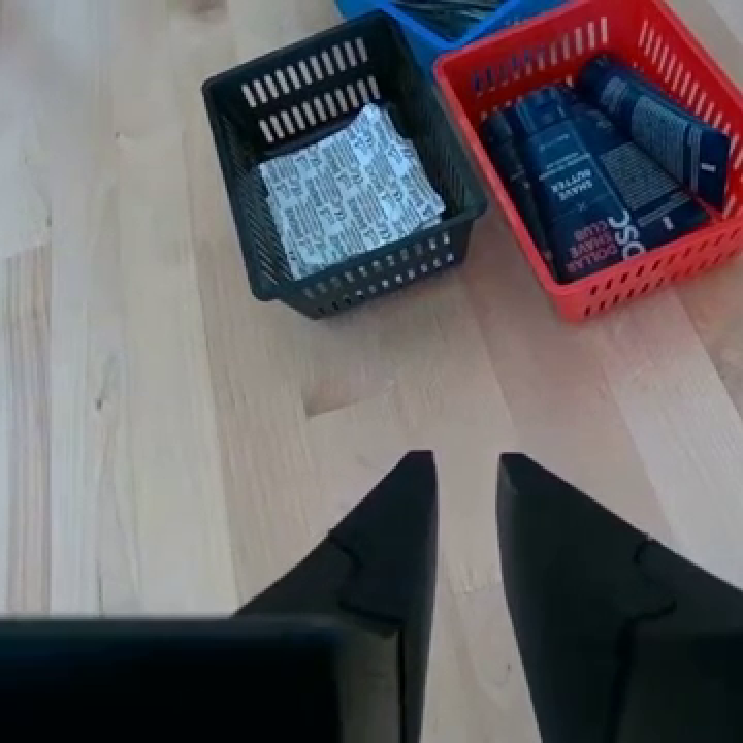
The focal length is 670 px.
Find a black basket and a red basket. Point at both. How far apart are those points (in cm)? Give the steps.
Black basket: at (281, 102), depth: about 38.3 cm
Red basket: at (533, 54), depth: about 34.1 cm
Gap across the image: about 13.7 cm
Depth gap = 38.3 - 34.1 = 4.2 cm
Straight-line distance = sqrt(gap across the image^2 + depth gap^2) = sqrt(13.7^2 + 4.2^2) = 14.3 cm
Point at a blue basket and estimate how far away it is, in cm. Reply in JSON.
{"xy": [428, 44], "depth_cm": 34.5}
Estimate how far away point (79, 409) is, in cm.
36.0
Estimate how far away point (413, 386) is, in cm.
32.4
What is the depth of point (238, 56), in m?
0.453
